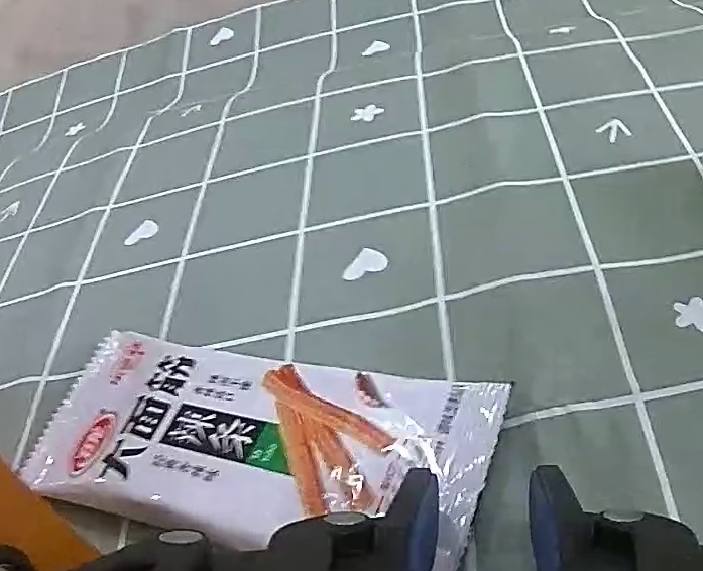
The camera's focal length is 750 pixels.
- the spot at pixel column 668, row 96 camera distance (inches): 10.6
- 3D distance between the spot at pixel column 565, row 551 and the spot at pixel column 237, row 27 (inches): 15.8
- the spot at pixel column 18, row 62 camera range (inches): 20.3
- the spot at pixel column 393, row 349 farther than the spot at pixel column 565, row 551 by (inches): 4.6
- range the spot at pixel column 274, row 413 to the spot at pixel column 18, row 62 (inches): 17.8
